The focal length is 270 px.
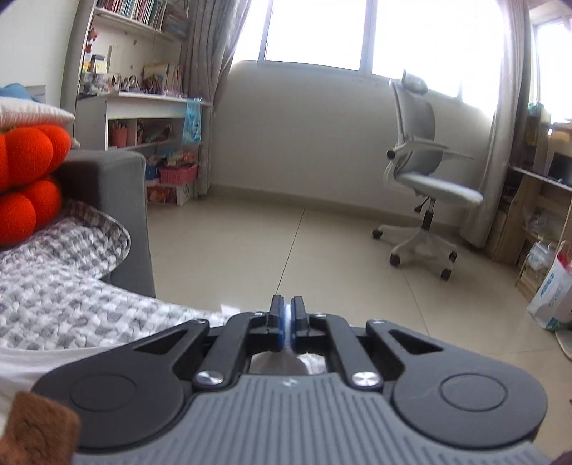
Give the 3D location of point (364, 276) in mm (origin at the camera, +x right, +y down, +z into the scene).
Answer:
(362, 184, 1202)

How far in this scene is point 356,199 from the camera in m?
1.92

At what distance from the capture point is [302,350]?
0.09m

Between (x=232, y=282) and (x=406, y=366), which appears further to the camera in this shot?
(x=232, y=282)

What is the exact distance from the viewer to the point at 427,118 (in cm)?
137.3

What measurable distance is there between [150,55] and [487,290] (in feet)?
8.75

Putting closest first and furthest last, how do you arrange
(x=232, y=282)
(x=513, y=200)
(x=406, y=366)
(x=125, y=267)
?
(x=406, y=366) < (x=125, y=267) < (x=232, y=282) < (x=513, y=200)

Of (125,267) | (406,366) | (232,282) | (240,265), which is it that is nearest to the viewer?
(406,366)

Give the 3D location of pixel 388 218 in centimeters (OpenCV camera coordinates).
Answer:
(76.9, -13.9, 191.1)

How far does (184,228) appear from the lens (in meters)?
1.47

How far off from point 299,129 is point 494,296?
1.67 m

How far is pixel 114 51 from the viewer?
42.20 inches

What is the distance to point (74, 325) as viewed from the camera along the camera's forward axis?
0.22m

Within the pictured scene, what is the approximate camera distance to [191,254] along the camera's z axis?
3.970 feet

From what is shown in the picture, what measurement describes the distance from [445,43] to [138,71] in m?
2.30

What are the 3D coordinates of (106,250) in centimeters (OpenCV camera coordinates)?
(-39.7, 3.0, 48.6)

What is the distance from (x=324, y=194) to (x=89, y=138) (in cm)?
158.4

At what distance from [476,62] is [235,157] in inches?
84.97

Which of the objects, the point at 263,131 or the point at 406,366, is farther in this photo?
the point at 263,131

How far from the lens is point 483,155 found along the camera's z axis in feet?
5.14

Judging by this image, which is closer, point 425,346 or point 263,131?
point 425,346

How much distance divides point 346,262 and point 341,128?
1.01 m

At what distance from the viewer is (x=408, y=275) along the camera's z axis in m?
1.24
